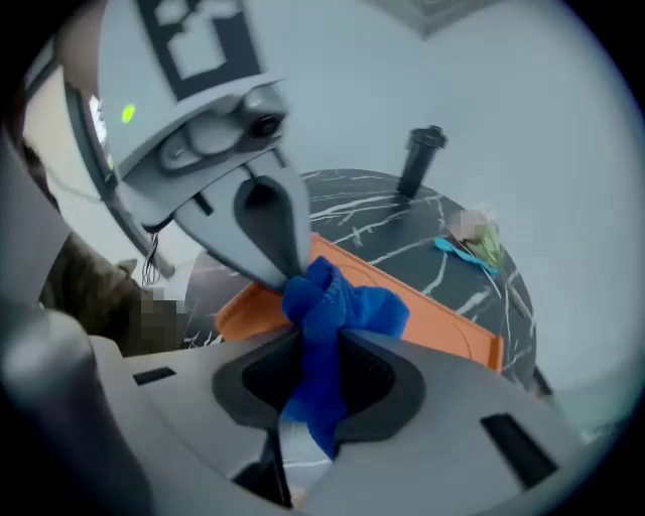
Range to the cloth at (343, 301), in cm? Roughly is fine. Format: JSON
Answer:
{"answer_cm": 11}
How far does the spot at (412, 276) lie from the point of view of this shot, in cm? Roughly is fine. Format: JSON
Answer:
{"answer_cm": 23}
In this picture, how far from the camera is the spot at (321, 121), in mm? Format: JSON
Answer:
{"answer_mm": 608}
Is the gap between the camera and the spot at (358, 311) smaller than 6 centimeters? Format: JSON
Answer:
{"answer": false}
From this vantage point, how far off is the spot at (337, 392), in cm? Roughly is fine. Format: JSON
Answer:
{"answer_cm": 8}
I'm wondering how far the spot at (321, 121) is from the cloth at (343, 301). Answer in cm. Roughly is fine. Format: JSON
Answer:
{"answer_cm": 86}
